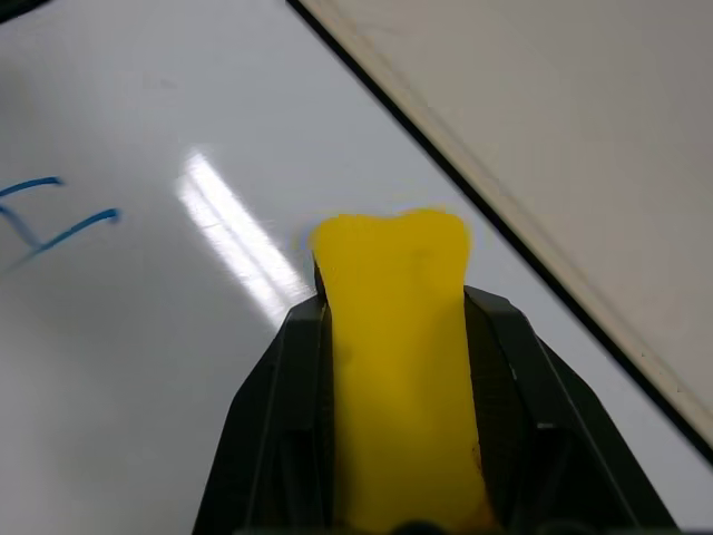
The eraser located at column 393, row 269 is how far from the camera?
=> I'd say 9.6 cm.
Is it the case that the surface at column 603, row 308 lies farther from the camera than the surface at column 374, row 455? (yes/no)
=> yes
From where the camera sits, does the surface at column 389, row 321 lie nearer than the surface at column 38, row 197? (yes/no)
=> yes
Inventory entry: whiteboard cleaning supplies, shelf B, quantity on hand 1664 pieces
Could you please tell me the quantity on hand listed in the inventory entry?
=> 1664 pieces
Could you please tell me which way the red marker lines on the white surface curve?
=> The marker lines are blue, not red.
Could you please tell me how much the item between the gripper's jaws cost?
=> I'm sorry, but the photo can't show what it cost.
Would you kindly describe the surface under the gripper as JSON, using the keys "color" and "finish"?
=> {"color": "white", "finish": "glossy"}
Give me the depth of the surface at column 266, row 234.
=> The camera is 11.7 cm from the surface at column 266, row 234.
